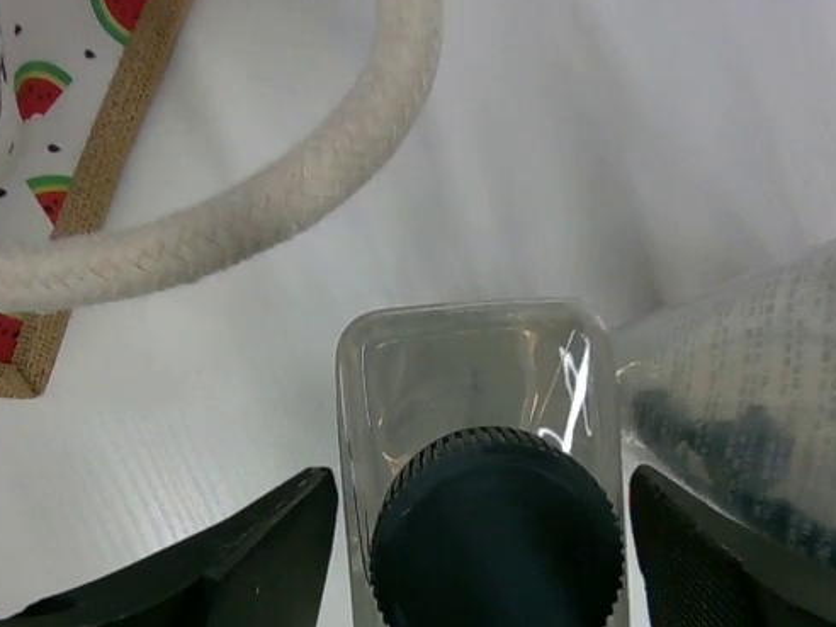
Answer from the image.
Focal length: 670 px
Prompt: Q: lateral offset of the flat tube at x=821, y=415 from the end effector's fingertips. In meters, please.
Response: 0.059 meters right, more or less.

